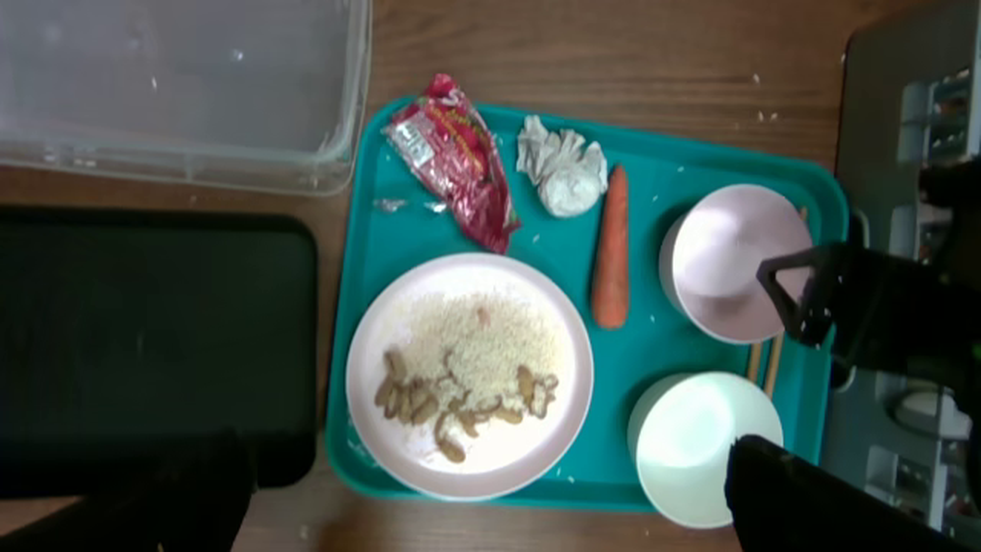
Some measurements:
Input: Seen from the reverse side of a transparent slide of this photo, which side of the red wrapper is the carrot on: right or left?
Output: left
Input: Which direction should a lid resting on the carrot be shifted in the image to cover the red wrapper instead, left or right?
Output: left
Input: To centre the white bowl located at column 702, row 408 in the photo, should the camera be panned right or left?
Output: right
